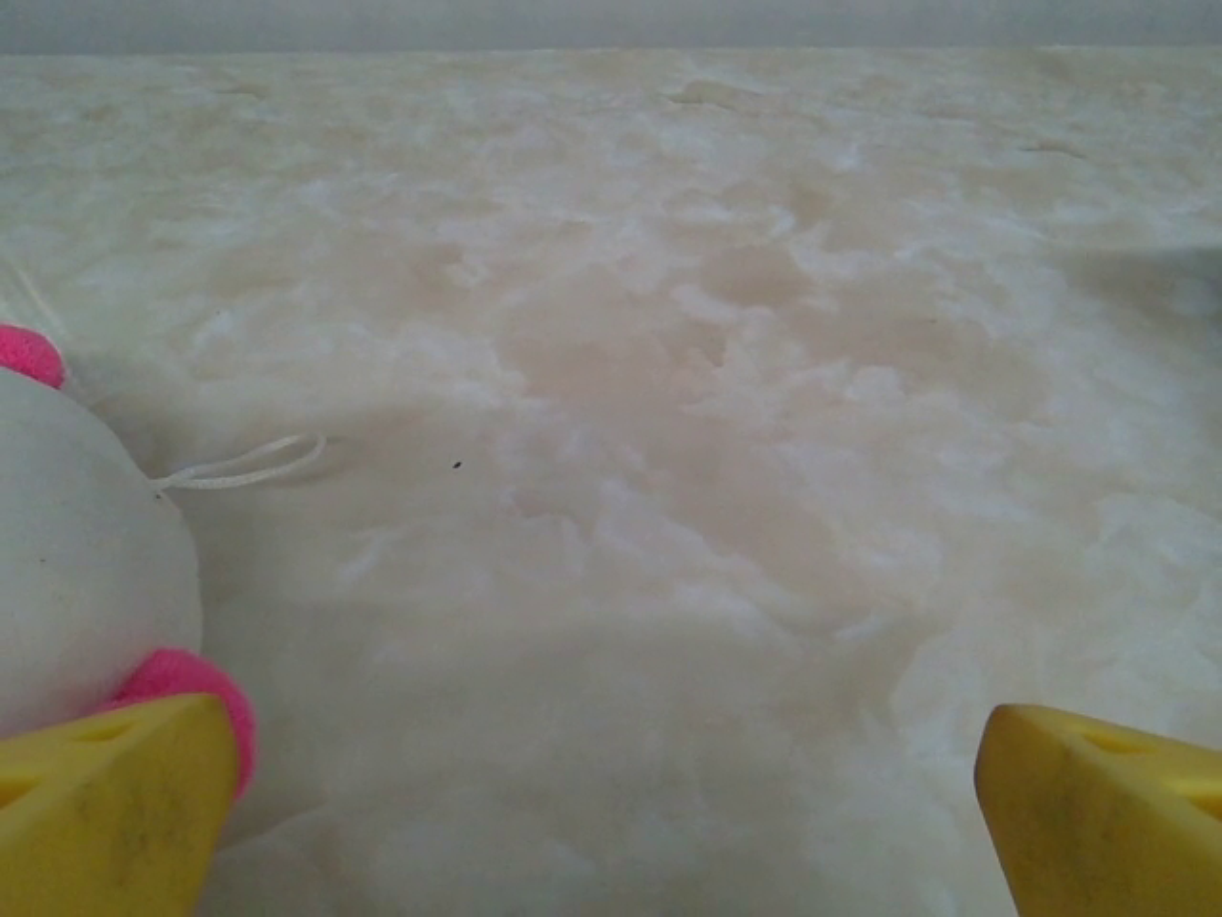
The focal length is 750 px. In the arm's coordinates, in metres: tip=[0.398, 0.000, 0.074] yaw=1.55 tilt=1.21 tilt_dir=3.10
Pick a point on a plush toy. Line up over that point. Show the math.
Plush toy: at (100, 568)
Going straight down, the gripper lands at: (586, 875)
Offset right in the image ≈ -0.077 m
Offset up in the image ≈ 0.026 m
Image right, in the arm's axes = (cos(yaw), sin(yaw)) = (cos(1.55), sin(1.55)) = (0.021, 1.000)
Image up, in the arm's axes = (-sin(yaw), cos(yaw)) = (-1.000, 0.021)
Move = offset right · image right + offset up · image up = -0.077 · (0.021, 1.000) + 0.026 · (-1.000, 0.021) = (-0.028, -0.076) m
Target = tip + move = (0.398, 0.000) + (-0.028, -0.076) = (0.370, -0.076) m
Distance to move = √((-0.028)² + (-0.076)²) = 0.081 m
Lined up to begin with (within 0.02 m)? 0.081 ≥ 0.02, so no
